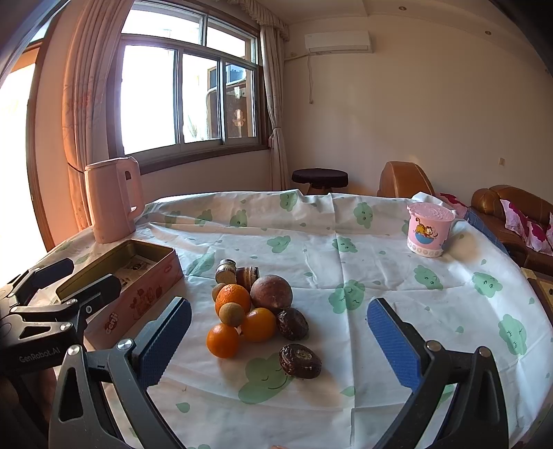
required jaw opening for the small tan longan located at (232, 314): 2.6 cm
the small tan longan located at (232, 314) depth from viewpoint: 19.2 cm
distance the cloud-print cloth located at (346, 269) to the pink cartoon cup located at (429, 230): 18.0 cm
